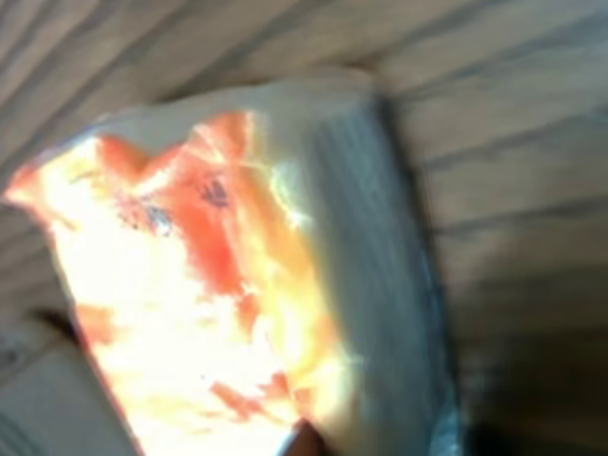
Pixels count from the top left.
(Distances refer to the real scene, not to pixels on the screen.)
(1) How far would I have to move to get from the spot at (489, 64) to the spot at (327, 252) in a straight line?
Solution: It comes to 2.8 cm.
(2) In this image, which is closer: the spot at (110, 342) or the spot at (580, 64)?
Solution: The spot at (580, 64) is nearer the lens.
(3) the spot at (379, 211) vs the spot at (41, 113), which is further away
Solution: It would be the spot at (41, 113).
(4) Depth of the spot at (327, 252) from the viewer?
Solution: I'd estimate 7.1 cm.
